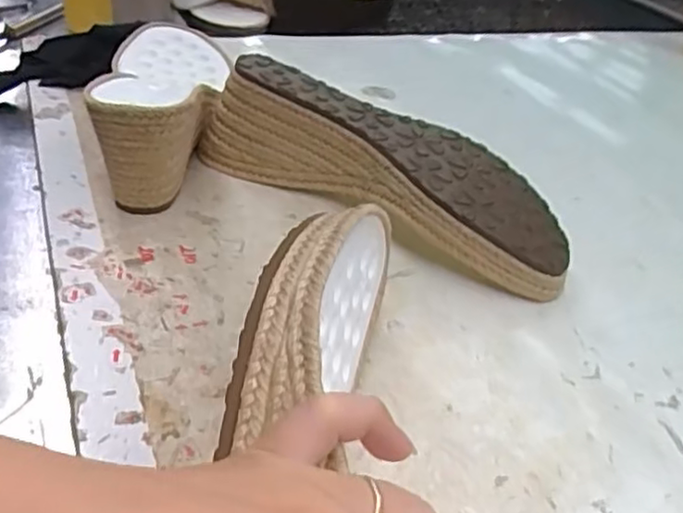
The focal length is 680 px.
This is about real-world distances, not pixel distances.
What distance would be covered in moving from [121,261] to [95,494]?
227 mm

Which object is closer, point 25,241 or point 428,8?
point 25,241

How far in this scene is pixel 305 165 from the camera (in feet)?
1.428

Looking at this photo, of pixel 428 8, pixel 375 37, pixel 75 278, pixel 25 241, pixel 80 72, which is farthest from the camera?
pixel 428 8

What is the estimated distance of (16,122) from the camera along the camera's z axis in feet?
1.738

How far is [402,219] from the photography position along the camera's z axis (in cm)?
39.2

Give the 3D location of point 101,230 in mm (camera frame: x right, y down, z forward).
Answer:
(-137, -15, 387)

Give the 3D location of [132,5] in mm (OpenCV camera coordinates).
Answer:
(-219, -264, 711)

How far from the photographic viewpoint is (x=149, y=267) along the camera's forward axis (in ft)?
1.196

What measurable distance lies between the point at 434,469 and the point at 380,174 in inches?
7.21

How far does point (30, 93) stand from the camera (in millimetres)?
519

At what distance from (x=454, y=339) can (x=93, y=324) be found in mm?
179

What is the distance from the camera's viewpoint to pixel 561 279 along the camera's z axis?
38.4 centimetres

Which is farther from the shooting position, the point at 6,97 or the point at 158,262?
the point at 6,97

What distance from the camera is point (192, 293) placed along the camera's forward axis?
355 millimetres

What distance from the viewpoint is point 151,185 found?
0.389 m

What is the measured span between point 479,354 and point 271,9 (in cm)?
60.5

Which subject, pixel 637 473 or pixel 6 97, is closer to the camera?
pixel 637 473

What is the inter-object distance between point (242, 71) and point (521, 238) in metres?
0.202

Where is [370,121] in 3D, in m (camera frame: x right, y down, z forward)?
(0.018, -0.083, 0.420)

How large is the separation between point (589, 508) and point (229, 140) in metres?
0.307

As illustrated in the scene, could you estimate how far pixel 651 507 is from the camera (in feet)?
0.929

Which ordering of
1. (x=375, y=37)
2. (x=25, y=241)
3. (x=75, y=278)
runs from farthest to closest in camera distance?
(x=375, y=37) > (x=25, y=241) > (x=75, y=278)
